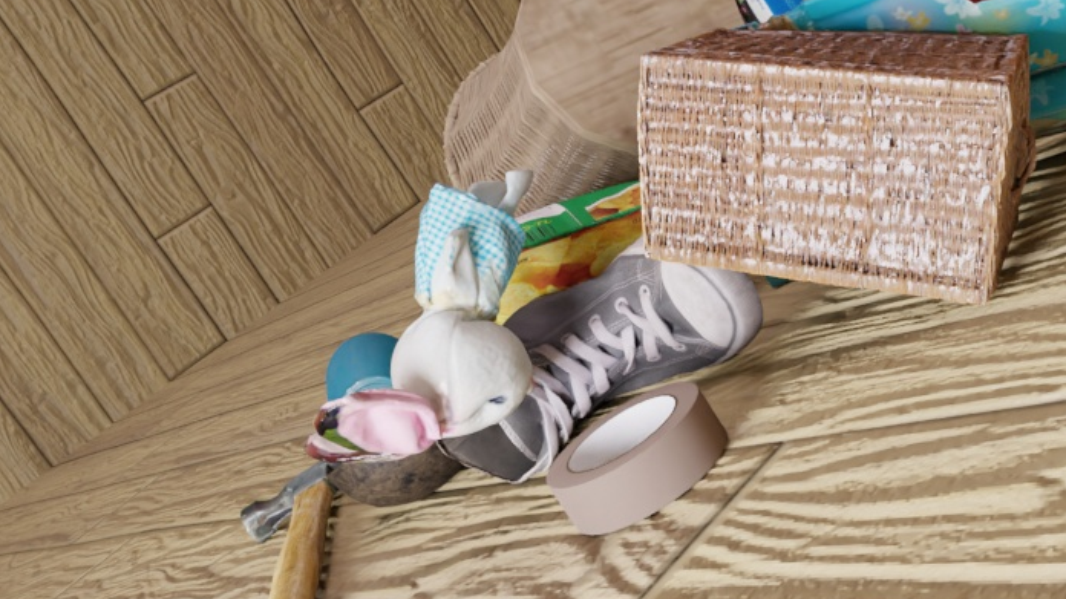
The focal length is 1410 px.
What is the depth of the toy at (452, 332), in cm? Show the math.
Opposite edges: (530, 171), (384, 458)
True size ≈ 18.5 cm
Size in the image = √((530 − 384)² + (458 − 171)²) = 322 px
Depth = focal length × true size / size in the image = 1410 × 18.5 / 322 = 81.0 cm
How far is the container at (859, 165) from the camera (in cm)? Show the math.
Opposite edges: (639, 160), (1034, 160)
True size ≈ 20.9 cm
Size in the image = 1034 − 639 = 395 px
Depth = focal length × true size / size in the image = 1410 × 20.9 / 395 = 74.6 cm
